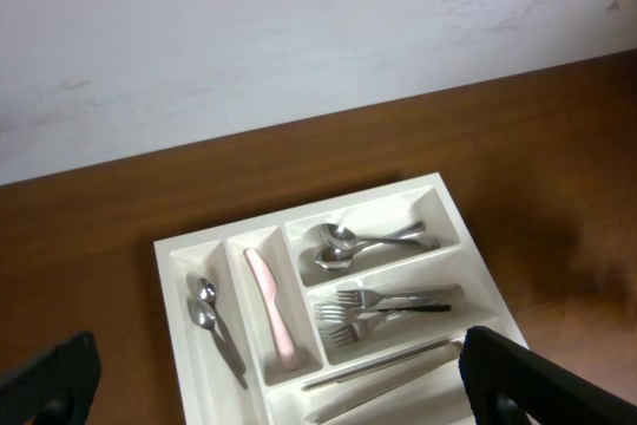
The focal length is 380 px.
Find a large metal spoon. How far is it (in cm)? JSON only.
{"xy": [207, 289], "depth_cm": 53.1}
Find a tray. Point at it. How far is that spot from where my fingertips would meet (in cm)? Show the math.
Where the fingertips would meet: at (279, 348), depth ~ 9.5 cm
Tray: at (202, 254), depth ~ 54.0 cm
Ahead = object depth - fingertip depth = 54.0 - 9.5 = 44.5 cm
Right of the fingertips ~ -11.3 cm
Down from the fingertips ~ 2.4 cm
Total distance = sqrt(ahead**2 + right**2 + down**2) = sqrt(44.5**2 + (-11.3)**2 + 2.4**2) = 46.0 cm
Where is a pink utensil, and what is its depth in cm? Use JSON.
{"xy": [264, 278], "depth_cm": 55.6}
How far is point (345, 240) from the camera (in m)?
0.579
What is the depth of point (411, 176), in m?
0.646
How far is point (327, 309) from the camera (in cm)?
53.6
